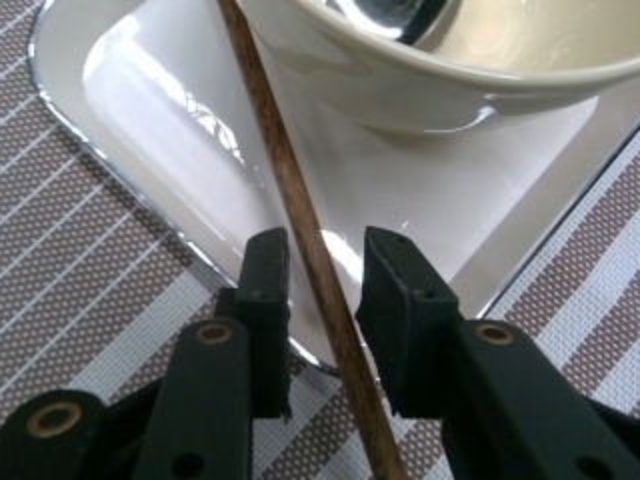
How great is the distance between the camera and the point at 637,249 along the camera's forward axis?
0.147m

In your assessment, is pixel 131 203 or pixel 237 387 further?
pixel 131 203

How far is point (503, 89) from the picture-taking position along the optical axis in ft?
0.255

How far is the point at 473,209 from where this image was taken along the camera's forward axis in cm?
14.1

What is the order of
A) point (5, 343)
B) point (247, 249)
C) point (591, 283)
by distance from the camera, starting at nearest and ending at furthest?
point (247, 249) → point (5, 343) → point (591, 283)

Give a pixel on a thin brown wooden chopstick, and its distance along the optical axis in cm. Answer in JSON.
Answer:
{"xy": [295, 211], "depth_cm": 10.3}

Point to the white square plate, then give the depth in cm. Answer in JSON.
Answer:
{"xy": [165, 151], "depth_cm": 13.2}

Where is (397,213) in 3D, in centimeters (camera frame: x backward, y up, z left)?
(-13.8, 0.8, -2.4)

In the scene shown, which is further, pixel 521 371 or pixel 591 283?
pixel 591 283

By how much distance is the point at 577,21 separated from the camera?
12.4cm

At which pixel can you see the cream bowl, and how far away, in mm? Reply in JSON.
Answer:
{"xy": [423, 81], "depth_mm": 79}

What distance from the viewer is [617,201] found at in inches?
5.89

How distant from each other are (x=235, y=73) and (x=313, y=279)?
80 mm

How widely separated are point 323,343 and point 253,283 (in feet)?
0.145

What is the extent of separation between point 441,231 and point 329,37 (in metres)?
0.077

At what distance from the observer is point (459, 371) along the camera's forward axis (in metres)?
0.072

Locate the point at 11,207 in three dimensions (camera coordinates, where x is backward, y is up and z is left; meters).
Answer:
(-0.125, 0.010, 0.094)

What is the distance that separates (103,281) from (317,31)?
0.093m

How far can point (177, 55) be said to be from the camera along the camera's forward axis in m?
0.138

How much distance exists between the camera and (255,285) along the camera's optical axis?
0.079m
